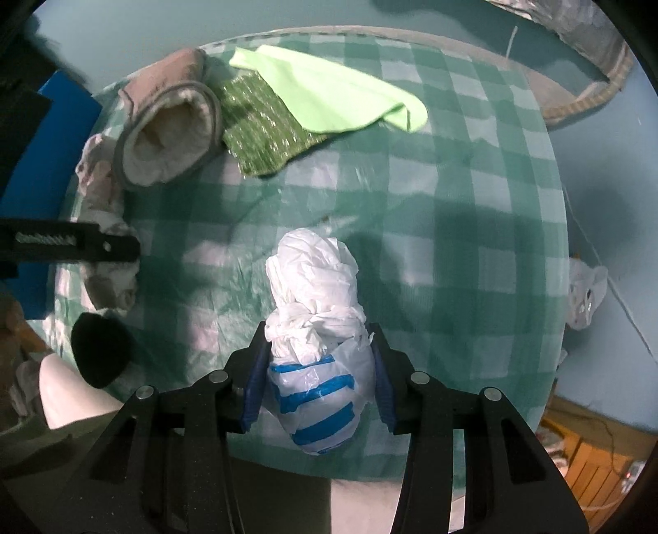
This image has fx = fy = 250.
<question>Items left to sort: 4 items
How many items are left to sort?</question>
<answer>4 items</answer>
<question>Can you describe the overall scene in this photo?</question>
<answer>A black two-fingered gripper is positioned around a bunched-up plastic bag on a table with a checked cover. Several pieces of fabric lie towards the far and left sides of the table, including a bright lime cloth and a darker shiny green one. Blue-grey surfaces surround the table, and something wooden is visible at the lower right.</answer>
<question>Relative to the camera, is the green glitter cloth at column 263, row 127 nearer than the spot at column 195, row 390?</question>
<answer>No</answer>
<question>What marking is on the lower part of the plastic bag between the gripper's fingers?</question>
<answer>Blue stripes</answer>
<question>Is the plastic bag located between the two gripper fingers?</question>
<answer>Yes, the bag is between the two fingers.</answer>
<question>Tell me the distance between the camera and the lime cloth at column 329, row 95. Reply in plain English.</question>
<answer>It's roughly 16.5cm from the lens.</answer>
